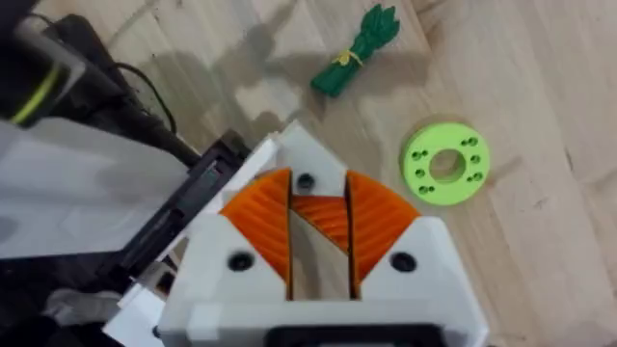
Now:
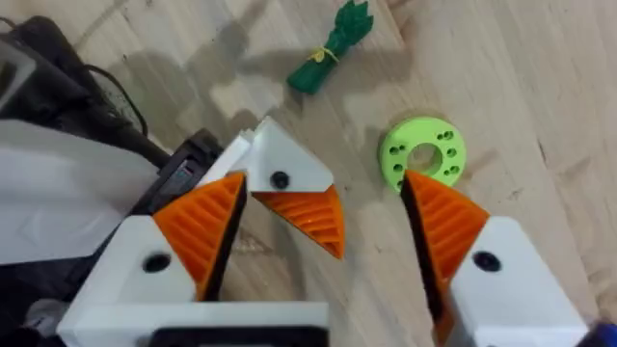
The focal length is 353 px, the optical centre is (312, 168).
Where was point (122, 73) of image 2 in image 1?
[152, 72]
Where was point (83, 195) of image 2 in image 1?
[117, 189]
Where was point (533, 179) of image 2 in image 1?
[559, 190]
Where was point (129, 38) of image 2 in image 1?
[159, 37]
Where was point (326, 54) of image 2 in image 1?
[351, 57]
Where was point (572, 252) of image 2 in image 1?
[597, 266]
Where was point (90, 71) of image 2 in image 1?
[119, 69]
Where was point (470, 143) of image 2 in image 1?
[495, 150]
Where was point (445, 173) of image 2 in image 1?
[468, 179]
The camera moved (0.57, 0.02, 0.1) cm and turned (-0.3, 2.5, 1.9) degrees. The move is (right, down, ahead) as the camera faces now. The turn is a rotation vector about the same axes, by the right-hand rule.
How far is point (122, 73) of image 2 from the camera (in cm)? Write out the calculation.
Same point in image 1: (152, 72)
Lens distortion: small
With the camera's turn undone = (152, 72) rotated by (0.3, -2.5, -1.9) degrees = (130, 74)
Parallax in x = 130 - 122 = 8 px, too small to triangulate
Depth ≈ 34.8 cm
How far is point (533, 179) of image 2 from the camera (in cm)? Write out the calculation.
Same point in image 1: (559, 190)
Lens distortion: small
With the camera's turn undone = (559, 190) rotated by (0.3, -2.5, -1.9) degrees = (537, 180)
Parallax in x = 537 - 533 = 4 px, too small to triangulate
Depth ≈ 39.9 cm
